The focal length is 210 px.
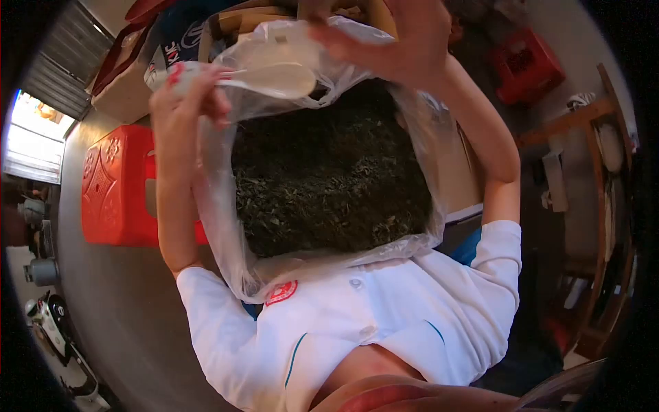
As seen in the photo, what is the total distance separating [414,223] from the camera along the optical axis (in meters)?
0.26

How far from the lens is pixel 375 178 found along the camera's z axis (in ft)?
0.88

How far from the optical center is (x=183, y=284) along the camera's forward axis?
24.4 centimetres

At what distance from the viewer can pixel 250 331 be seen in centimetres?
19.4

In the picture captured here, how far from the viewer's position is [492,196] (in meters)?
0.22

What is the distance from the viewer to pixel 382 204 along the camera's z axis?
9.86 inches

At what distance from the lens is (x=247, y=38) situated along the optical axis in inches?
6.19
